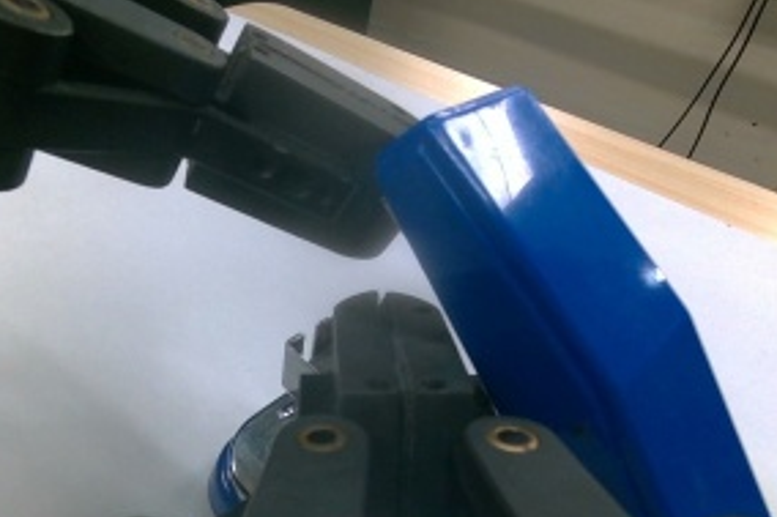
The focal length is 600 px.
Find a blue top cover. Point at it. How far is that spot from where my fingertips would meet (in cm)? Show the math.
Where the fingertips would meet: pixel (377, 340), depth ≈ 11.2 cm
Blue top cover: pixel (562, 305), depth ≈ 6.7 cm
Forward = object depth - fingertip depth = 6.7 - 11.2 = -4.5 cm
Right of the fingertips ≈ 1.7 cm
Down from the fingertips ≈ -0.7 cm
Total distance = √(forward² + right² + down²) = √((-4.5)² + 1.7² + (-0.7)²) = 4.9 cm
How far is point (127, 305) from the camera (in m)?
0.19
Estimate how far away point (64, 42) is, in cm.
6.2
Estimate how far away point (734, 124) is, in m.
1.13
